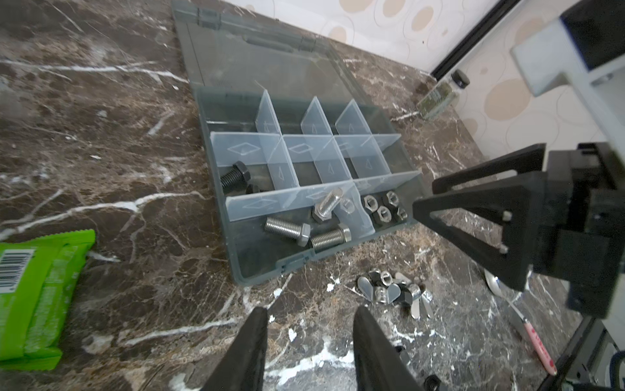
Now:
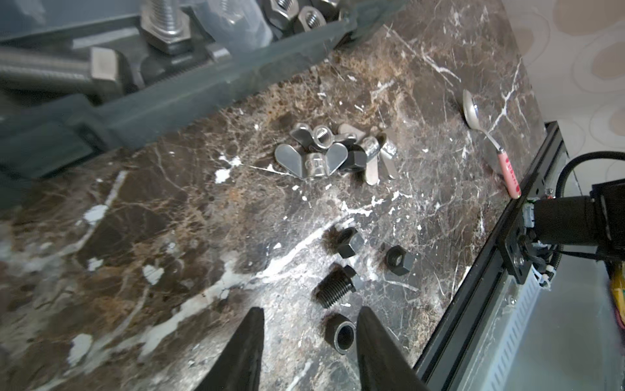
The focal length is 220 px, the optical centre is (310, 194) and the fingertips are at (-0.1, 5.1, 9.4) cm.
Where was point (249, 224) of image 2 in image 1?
[339, 322]
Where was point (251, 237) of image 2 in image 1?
[339, 330]
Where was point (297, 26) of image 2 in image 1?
[376, 215]
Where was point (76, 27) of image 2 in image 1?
[291, 209]
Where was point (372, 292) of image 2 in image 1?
out of view
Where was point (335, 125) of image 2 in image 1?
[392, 271]
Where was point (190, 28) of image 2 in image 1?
[331, 214]
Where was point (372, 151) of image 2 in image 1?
[416, 294]
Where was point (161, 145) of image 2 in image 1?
[307, 264]
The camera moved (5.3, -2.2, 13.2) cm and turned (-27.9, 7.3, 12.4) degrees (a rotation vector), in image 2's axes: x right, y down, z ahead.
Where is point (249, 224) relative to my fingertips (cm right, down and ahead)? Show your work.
In image 1: (339, 322)
Lens distortion: small
Without the rotation = (339, 322) rotated by (27.9, -7.3, -12.4) degrees = (321, 198)
Disparity in x = 321 − 249 = 72 px
Pixels from centre = 321 − 310 = 11 px
Depth = (focal length × move right − pixels from centre × move ahead) ÷ disparity = (220 × 5.3 − 11 × 13.2) ÷ 72 = (1166 − 145.2) ÷ 72 = 1020.8 ÷ 72 = 14.2 cm
Right of the camera = (x − centre x) × depth ÷ focal length = (249 − 310) × 14.2 ÷ 220 = -3.9 cm
Down from the camera = (y − centre y) × depth ÷ focal length = (224 − 194) × 14.2 ÷ 220 = 1.9 cm
Offset = (right, down, depth) − fingertips = (-3.9, 1.9, 14.2) − (-0.1, 5.1, 9.4) = (-3.8, -3.2, 4.8) cm
Between the fingers? no
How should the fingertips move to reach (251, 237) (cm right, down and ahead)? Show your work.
In image 1: (339, 330)
Lens distortion: small
Without the rotation = (339, 330) rotated by (27.9, -7.3, -12.4) degrees = (322, 204)
Disparity in x = 322 − 251 = 71 px
Pixels from centre = 322 − 310 = 12 px
Depth = (focal length × move right − pixels from centre × move ahead) ÷ disparity = (220 × 5.3 − 12 × 13.2) ÷ 71 = (1166 − 158.4) ÷ 71 = 1007.6 ÷ 71 = 14.2 cm
Right of the camera ≈ -3.8 cm
Down from the camera ≈ 2.5 cm
Offset = (right, down, depth) − fingertips = (-3.8, 2.5, 14.2) − (-0.1, 5.1, 9.4) = (-3.7, -2.6, 4.8) cm
Between the fingers? no
